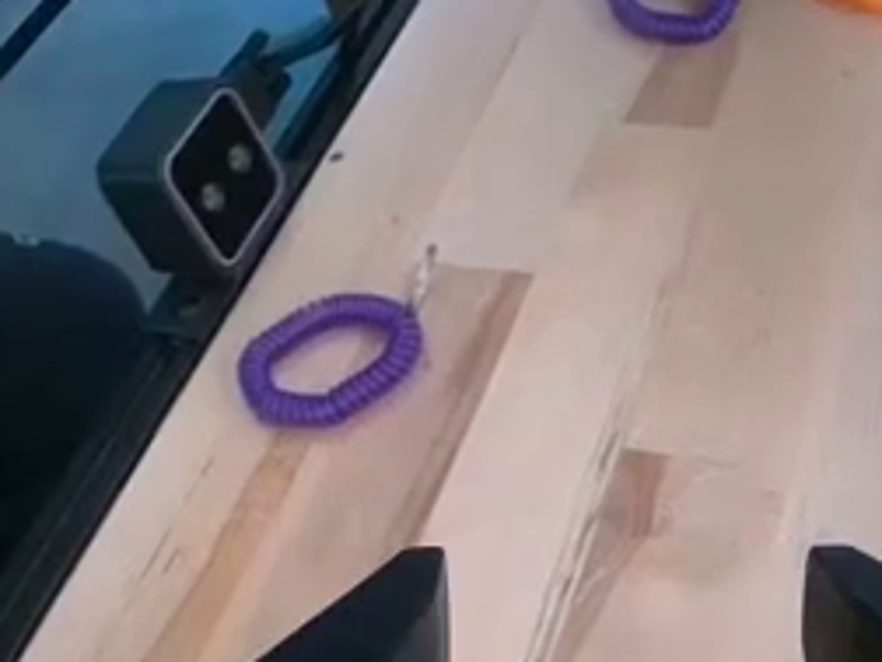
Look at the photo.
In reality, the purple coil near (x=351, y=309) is 0.054m wide.
